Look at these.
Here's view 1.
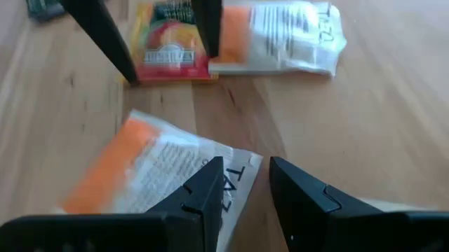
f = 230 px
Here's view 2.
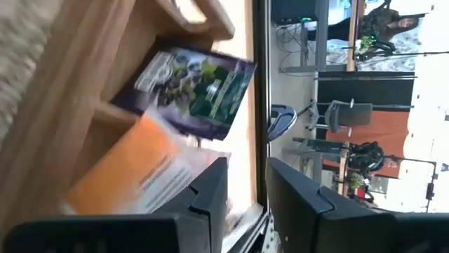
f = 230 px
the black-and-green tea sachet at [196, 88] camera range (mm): 142
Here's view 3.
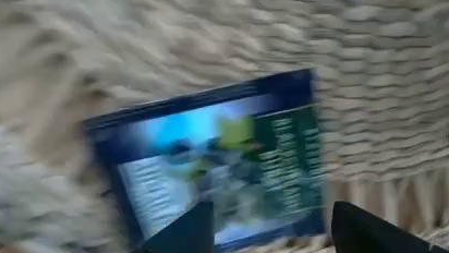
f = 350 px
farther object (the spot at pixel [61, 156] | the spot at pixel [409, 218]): spot at pixel [409, 218]
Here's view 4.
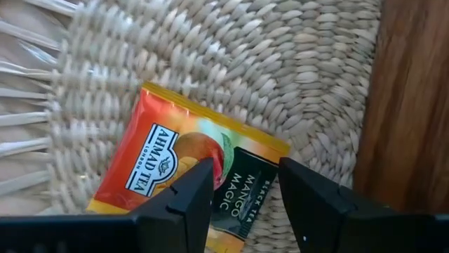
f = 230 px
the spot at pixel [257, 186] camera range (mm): 105
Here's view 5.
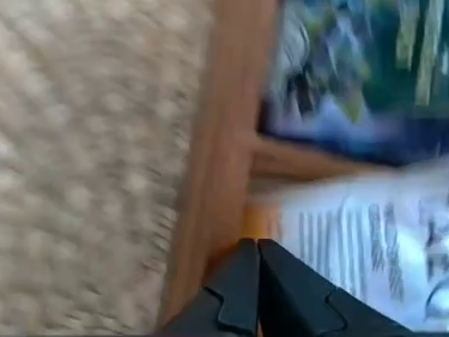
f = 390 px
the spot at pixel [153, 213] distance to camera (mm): 143
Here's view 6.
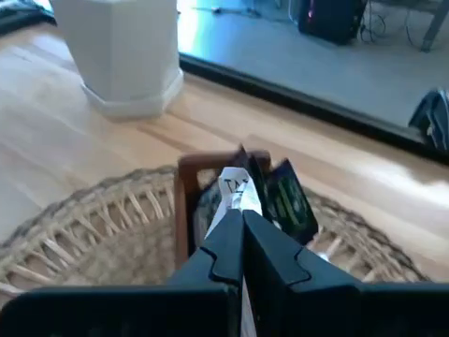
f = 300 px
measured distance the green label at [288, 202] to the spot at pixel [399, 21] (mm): 3298
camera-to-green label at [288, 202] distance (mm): 179
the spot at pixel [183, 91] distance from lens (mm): 425
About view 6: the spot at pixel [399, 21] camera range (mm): 2757
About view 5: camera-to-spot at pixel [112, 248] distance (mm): 137
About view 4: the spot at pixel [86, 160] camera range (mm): 106
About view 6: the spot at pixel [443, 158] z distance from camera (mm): 324
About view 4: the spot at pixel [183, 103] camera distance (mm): 100
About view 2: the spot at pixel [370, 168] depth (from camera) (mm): 3043
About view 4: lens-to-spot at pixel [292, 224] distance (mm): 89
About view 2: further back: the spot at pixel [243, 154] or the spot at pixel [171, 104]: spot at pixel [243, 154]
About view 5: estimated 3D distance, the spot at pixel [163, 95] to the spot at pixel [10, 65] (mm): 54
